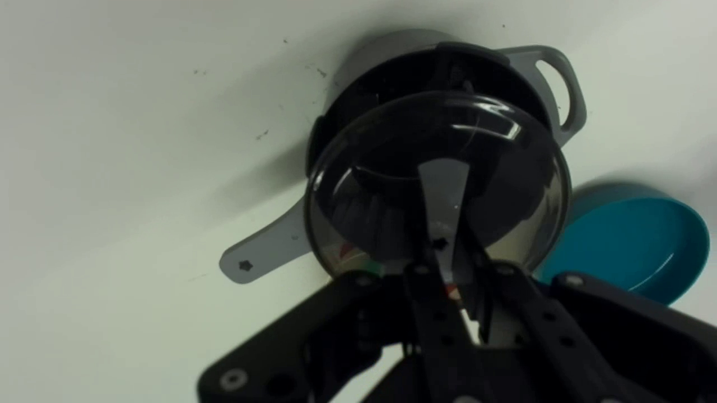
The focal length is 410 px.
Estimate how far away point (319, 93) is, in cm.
25.7
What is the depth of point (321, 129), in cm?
17.9
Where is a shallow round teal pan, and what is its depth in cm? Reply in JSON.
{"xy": [633, 242], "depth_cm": 30.2}
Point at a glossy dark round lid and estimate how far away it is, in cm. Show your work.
Location: (367, 227)
Endpoints: (308, 185), (569, 179)
Size in pixels = sqrt((569 - 308)^2 + (185 - 179)^2) = 261 px
Physical size: about 10.7 cm
Distance = focal length * physical size / size in pixels = 410 * 10.7 / 261 = 16.8 cm
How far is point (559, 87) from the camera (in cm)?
25.5
